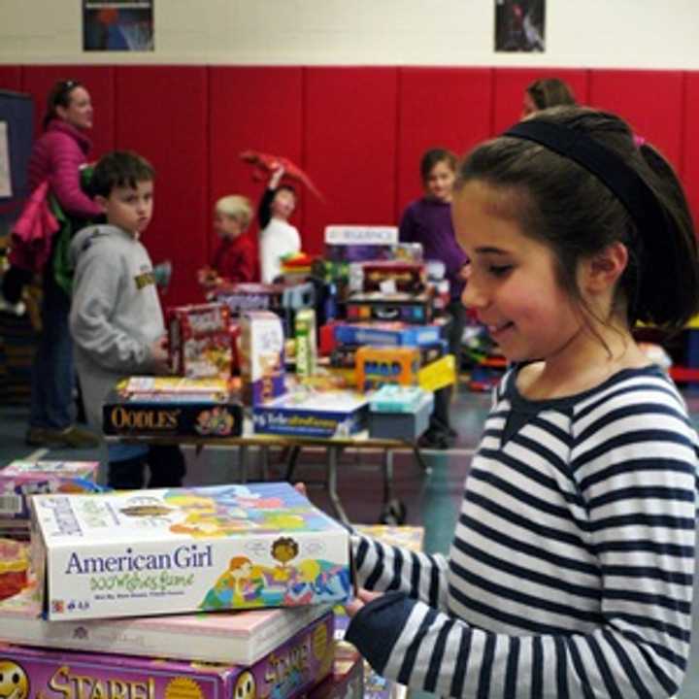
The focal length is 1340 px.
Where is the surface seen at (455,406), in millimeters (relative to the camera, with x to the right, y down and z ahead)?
(619, 331, 7789)

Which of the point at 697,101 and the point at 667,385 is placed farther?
the point at 697,101

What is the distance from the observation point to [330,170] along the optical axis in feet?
29.8

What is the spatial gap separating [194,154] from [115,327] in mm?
5029

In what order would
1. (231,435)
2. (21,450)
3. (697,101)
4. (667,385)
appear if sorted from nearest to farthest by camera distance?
1. (667,385)
2. (231,435)
3. (21,450)
4. (697,101)

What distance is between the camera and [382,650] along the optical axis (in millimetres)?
1341

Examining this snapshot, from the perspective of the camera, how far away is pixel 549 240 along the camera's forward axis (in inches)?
53.6

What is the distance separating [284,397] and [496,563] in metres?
2.57

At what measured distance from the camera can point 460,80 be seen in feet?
29.5

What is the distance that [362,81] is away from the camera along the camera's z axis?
8992 millimetres

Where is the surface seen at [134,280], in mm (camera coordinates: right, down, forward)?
(-695, -224, 4324)

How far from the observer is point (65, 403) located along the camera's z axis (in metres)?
6.52

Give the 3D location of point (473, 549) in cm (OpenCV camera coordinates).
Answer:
(13, 22, 144)

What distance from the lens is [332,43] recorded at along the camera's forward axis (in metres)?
9.22

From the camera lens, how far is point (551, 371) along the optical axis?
4.75ft

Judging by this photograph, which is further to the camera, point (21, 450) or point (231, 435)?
point (21, 450)

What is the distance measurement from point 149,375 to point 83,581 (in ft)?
9.60

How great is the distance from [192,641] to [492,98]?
26.0 ft

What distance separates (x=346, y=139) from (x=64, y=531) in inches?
307

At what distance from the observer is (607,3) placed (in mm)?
9156

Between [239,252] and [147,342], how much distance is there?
2.92m

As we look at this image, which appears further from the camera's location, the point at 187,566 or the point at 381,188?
the point at 381,188

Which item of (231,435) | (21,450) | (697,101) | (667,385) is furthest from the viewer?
(697,101)
